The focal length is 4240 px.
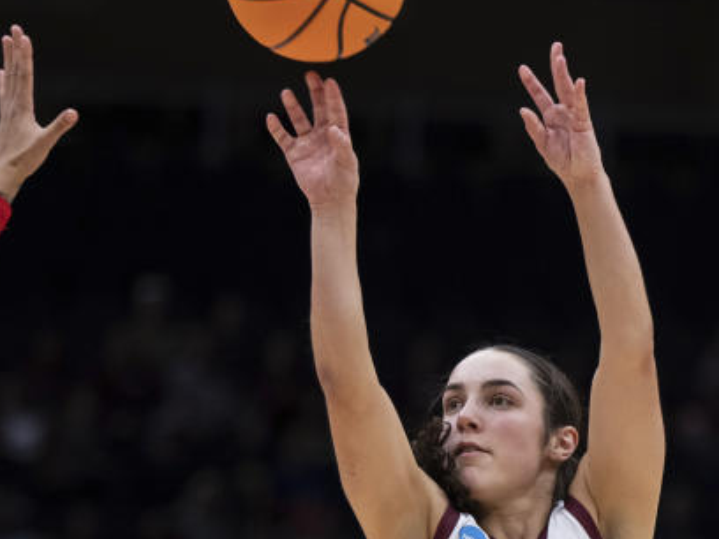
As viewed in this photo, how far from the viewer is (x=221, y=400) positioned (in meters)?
29.7

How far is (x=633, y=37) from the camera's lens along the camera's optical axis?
4621 centimetres

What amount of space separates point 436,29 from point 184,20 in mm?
2997

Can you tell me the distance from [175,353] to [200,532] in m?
3.07

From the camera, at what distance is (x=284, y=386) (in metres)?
29.9

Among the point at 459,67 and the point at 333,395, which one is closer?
the point at 333,395

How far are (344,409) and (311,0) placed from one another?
211cm

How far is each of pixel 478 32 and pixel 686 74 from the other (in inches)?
111

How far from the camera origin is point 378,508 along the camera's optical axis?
8927 millimetres

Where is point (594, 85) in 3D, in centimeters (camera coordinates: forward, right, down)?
(4682, 260, -203)

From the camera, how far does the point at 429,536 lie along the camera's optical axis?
9.17 m

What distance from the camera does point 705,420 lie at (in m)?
30.4

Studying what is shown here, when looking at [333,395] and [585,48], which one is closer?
[333,395]

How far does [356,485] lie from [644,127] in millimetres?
28425

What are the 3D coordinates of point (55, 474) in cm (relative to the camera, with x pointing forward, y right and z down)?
(2799, -201, 136)

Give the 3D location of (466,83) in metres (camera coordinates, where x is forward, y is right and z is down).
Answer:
(45.10, 1.13, -1.98)

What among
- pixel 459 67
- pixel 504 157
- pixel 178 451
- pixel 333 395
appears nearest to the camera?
pixel 333 395

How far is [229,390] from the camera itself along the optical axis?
30021mm

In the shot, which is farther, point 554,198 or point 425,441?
point 554,198

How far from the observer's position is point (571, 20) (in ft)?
150

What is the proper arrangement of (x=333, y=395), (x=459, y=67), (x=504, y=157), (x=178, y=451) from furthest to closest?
(x=459, y=67)
(x=504, y=157)
(x=178, y=451)
(x=333, y=395)

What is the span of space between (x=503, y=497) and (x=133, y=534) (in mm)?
18558

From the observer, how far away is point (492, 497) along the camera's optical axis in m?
9.25
